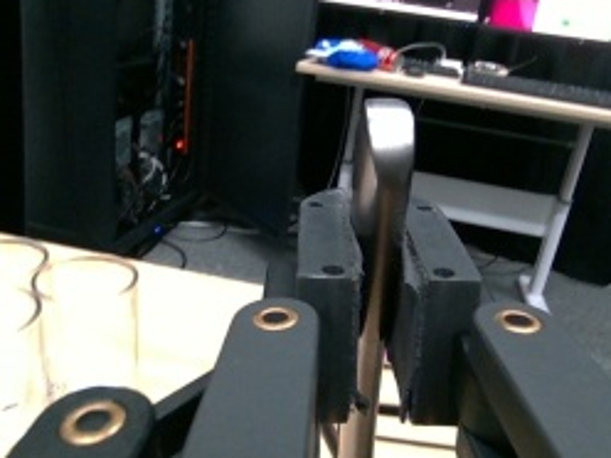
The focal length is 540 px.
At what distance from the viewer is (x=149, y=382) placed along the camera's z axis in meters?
0.42

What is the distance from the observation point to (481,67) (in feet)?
5.05

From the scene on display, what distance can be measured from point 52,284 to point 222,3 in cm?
170.9

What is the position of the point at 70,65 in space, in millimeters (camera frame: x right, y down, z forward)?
(-648, -452, 1482)

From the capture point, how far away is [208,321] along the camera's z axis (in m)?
0.50

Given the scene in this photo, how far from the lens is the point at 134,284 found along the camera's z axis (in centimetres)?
33.6

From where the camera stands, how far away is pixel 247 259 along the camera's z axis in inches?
75.39

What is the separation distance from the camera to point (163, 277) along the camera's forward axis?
56.1cm

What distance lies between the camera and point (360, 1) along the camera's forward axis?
5.468ft

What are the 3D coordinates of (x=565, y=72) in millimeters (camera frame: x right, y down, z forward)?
(881, -530, 1770)

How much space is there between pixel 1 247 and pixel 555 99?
134.1 cm

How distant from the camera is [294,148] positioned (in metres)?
1.66

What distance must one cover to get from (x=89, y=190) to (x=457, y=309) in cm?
167.5

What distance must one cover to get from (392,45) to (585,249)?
105.3cm

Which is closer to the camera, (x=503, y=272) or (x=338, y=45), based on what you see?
(x=338, y=45)

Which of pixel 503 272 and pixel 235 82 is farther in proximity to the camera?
pixel 503 272

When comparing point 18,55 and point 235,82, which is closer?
point 18,55
